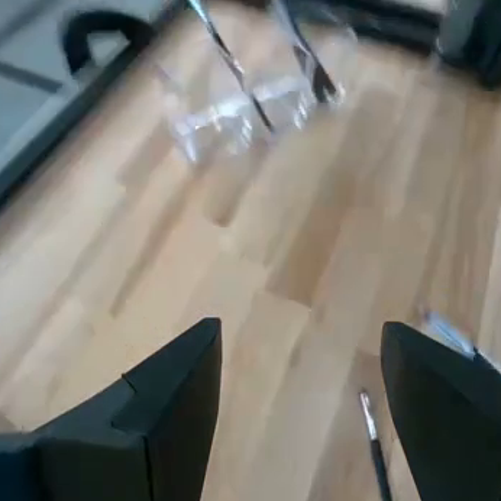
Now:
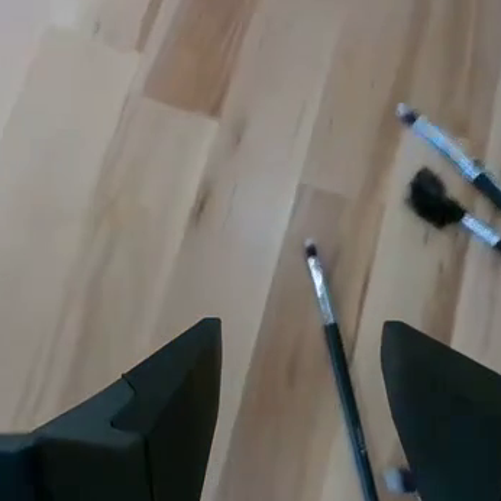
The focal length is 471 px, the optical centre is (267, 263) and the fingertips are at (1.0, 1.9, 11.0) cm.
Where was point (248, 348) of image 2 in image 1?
[318, 453]
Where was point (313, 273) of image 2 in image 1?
[364, 405]
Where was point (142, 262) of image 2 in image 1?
[255, 390]
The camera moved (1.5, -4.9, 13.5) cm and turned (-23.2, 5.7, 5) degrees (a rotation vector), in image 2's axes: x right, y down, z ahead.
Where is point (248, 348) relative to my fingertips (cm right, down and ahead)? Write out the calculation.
In image 1: (318, 453)
Lens distortion: small
With the camera's turn undone = (318, 453) rotated by (23.2, -5.7, -5) degrees = (276, 250)
Shift in y = 250 - 348 = -98 px
Pixels from centre = 250 - 263 = -13 px
Depth = (focal length · move down - pixels from centre · move ahead) / shift = (471 · (-4.9) - (-13) · 13.5) / (-98) = (-2307.9 - (-175.5)) / (-98) = -2132.4 / (-98) = 21.8 cm
Right of the camera = (x - centre x) · depth / focal length = (248 - 267) · 21.8 / 471 = -0.9 cm
Down from the camera = (y - centre y) · depth / focal length = (348 - 263) · 21.8 / 471 = 3.9 cm
Offset = (right, down, depth) - fingertips = (-0.9, 3.9, 21.8) - (1.0, 1.9, 11.0) = (-1.9, 2.0, 10.8) cm
Is that point where the fingertips would close? no
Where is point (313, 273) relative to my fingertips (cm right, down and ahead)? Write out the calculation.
In image 1: (364, 405)
Lens distortion: small
With the camera's turn undone = (364, 405) rotated by (23.2, -5.7, -5) degrees = (316, 203)
Shift in y = 203 - 273 = -70 px
Pixels from centre = 203 - 263 = -60 px
Depth = (focal length · move down - pixels from centre · move ahead) / shift = (471 · (-4.9) - (-60) · 13.5) / (-70) = (-2307.9 - (-810)) / (-70) = -1497.9 / (-70) = 21.4 cm
Right of the camera = (x - centre x) · depth / focal length = (313 - 267) · 21.4 / 471 = 2.1 cm
Down from the camera = (y - centre y) · depth / focal length = (273 - 263) · 21.4 / 471 = 0.5 cm
Offset = (right, down, depth) - fingertips = (2.1, 0.5, 21.4) - (1.0, 1.9, 11.0) = (1.1, -1.4, 10.4) cm
Is that point where the fingertips would close? no
